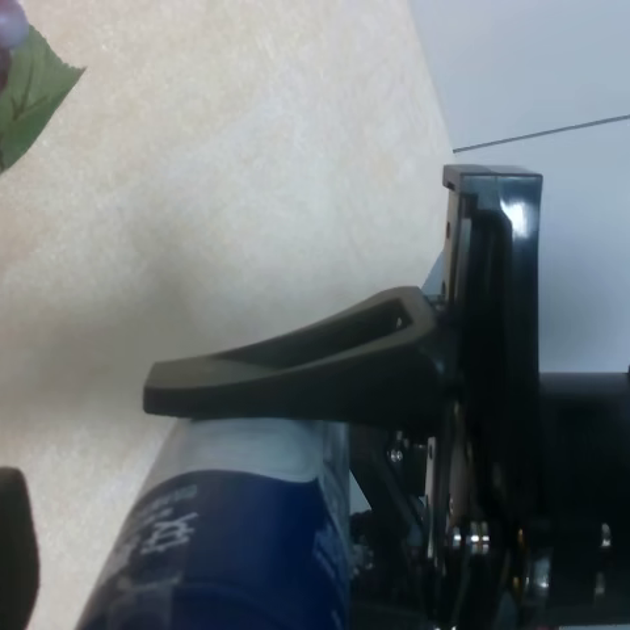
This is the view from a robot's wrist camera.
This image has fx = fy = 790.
fingertip-to-green leaf at (41, 79) lateral offset (inches): left by 4.2
gripper-frame vertical shift to the green leaf at (41, 79) (inches): up by 1.7
TCP to the green leaf at (41, 79) along tool axis (inches): 7.8
